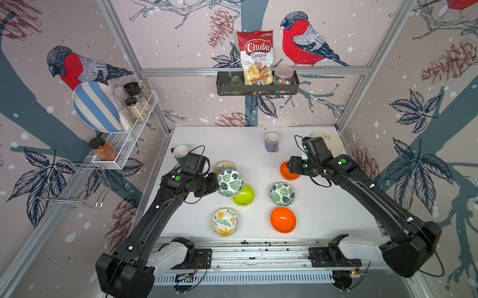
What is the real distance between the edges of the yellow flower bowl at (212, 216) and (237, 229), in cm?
12.1
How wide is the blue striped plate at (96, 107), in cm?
13.4
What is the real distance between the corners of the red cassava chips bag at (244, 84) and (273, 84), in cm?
15.0
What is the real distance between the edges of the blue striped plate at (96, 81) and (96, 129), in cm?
19.4
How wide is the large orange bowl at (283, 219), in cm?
11.2
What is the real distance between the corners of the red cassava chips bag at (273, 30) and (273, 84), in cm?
23.8
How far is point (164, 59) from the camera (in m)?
0.92
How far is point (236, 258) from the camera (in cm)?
75.8
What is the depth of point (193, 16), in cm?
78.4
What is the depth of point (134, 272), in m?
0.36
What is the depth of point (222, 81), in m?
0.96
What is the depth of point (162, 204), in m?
0.47
